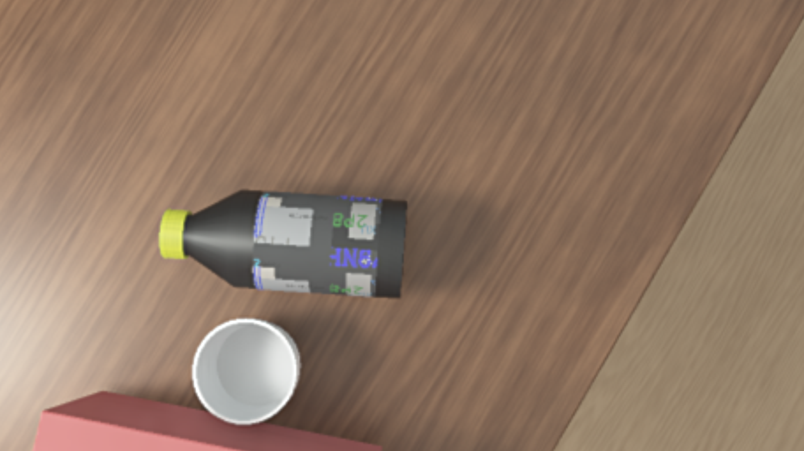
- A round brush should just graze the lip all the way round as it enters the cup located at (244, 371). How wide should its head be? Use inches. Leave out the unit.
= 2.2
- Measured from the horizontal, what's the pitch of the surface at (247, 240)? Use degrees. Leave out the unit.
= 4
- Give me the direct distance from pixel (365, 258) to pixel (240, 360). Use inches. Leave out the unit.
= 4.6
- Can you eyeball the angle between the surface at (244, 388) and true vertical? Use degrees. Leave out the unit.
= 90
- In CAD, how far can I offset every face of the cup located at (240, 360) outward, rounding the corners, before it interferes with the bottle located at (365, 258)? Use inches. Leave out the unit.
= 0.7
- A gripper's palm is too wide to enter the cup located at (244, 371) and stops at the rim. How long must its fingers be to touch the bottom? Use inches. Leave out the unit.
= 1.8
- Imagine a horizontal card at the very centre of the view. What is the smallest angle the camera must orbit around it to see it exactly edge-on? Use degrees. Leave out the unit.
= 86
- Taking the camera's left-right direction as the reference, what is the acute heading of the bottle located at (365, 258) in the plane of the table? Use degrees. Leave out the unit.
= 4
